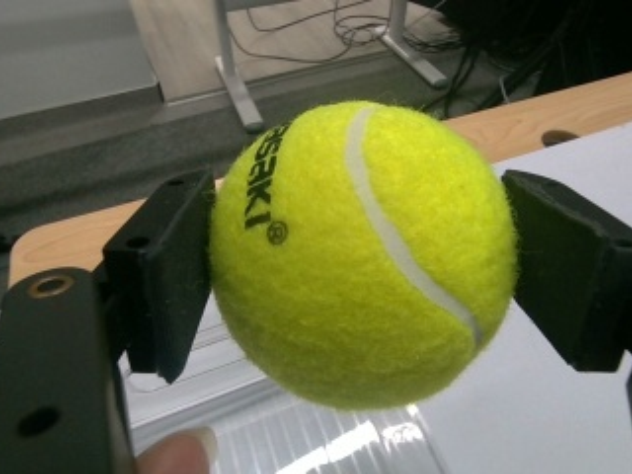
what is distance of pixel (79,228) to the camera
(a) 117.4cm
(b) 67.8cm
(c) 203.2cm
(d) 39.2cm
(d)
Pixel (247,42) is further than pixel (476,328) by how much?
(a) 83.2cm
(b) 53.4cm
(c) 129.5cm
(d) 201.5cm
(d)
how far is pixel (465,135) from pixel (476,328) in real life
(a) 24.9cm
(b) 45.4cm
(b)
